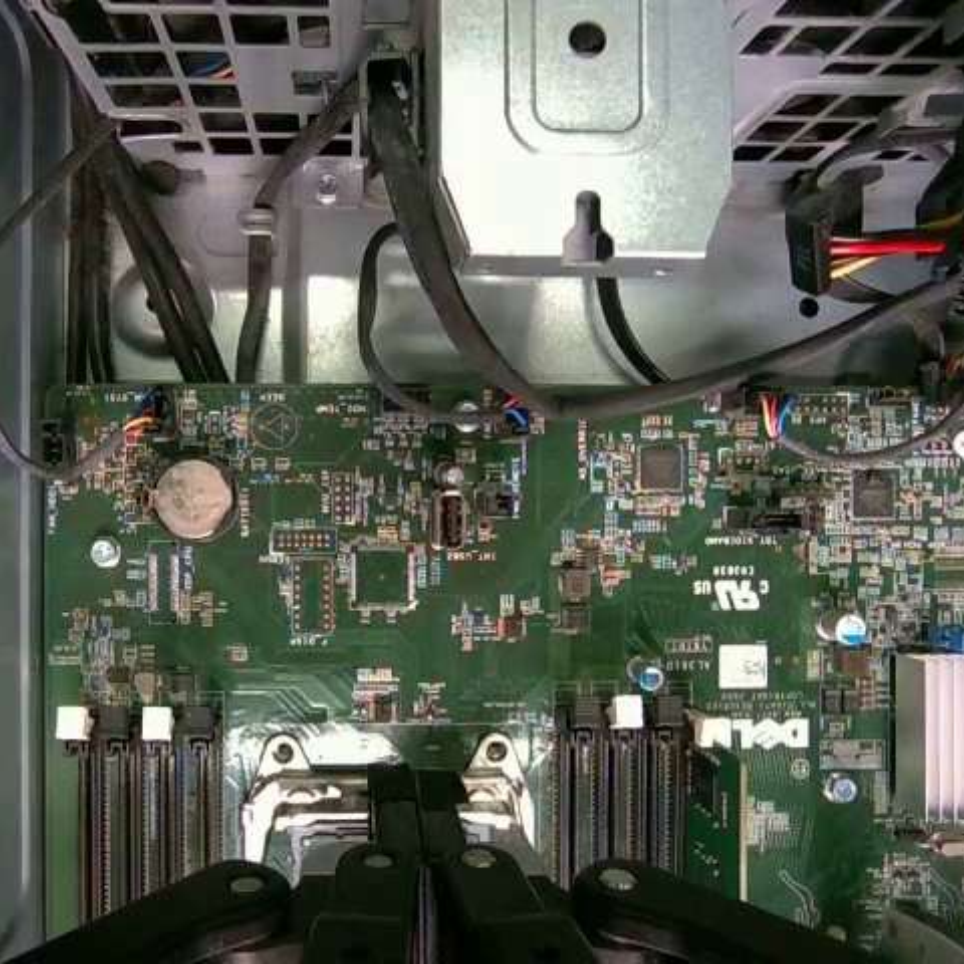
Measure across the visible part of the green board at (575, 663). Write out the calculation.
Actual size ~ 22.4 cm
Endpoints: (46, 656), (887, 668)
Apparent size = sqrt((887 - 46)**2 + (668 - 656)**2) = 841 px
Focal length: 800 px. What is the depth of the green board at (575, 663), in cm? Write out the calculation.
Depth = focal length * actual size / apparent size = 800 * 22.4 / 841 = 21.3 cm
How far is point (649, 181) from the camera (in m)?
0.128
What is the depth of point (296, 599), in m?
0.208
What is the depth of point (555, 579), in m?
0.210
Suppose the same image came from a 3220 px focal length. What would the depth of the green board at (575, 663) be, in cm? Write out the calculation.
Depth = focal length * actual size / apparent size = 3220 * 22.4 / 841 = 85.8 cm
